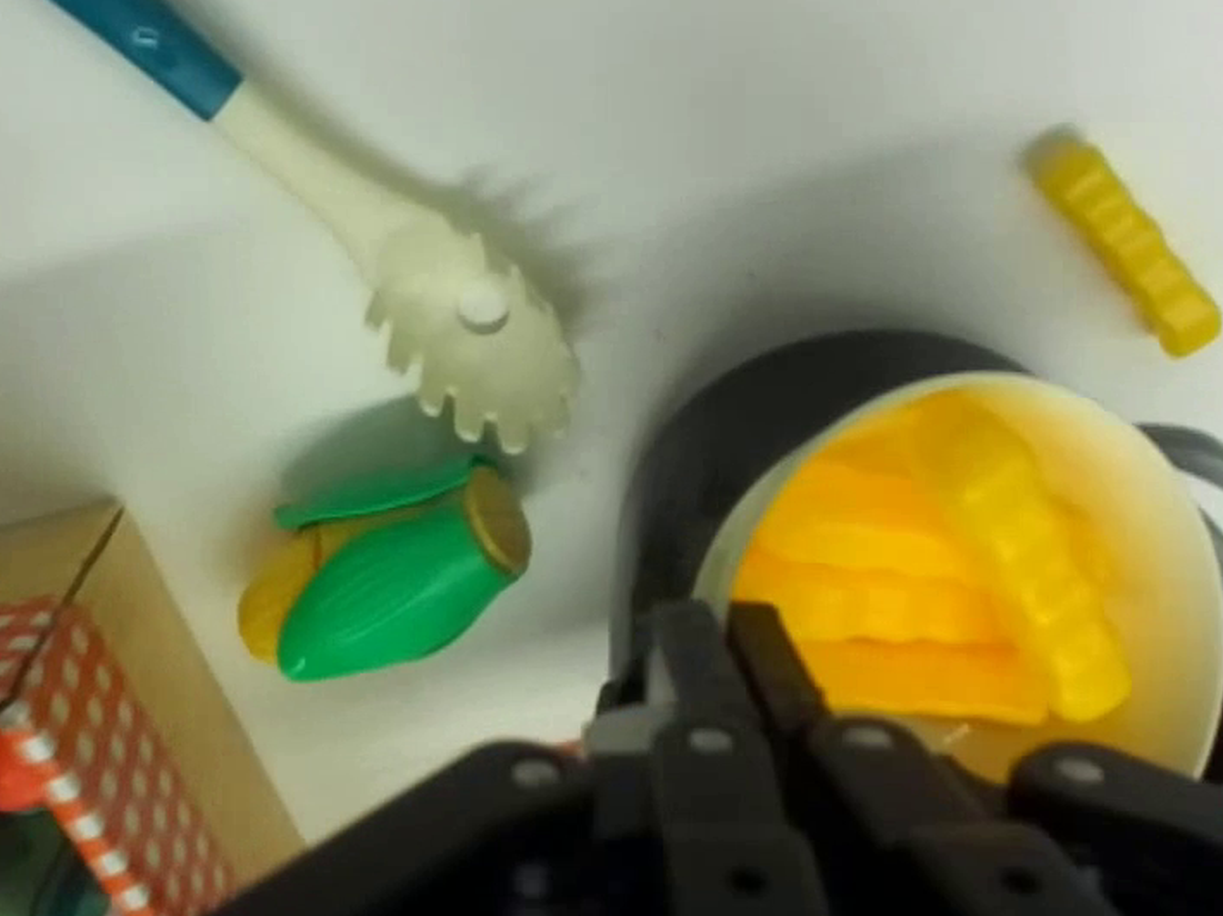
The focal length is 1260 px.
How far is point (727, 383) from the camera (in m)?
0.282
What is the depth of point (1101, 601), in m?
0.191
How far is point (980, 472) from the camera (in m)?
0.185
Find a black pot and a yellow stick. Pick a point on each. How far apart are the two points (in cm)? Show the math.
Black pot: pixel (727, 451), depth ≈ 25.8 cm
Yellow stick: pixel (1127, 245), depth ≈ 25.5 cm
Offset in the image plane ≈ 9.0 cm
Depth offset = 25.8 − 25.5 = 0.3 cm
Straight-line distance = √(offset in the image plane² + depth offset²) = √(9.0² + 0.3²) = 9.0 cm
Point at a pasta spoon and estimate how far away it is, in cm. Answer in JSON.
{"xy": [471, 309], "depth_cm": 27.2}
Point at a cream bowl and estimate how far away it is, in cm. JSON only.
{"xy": [1172, 618], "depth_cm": 18.5}
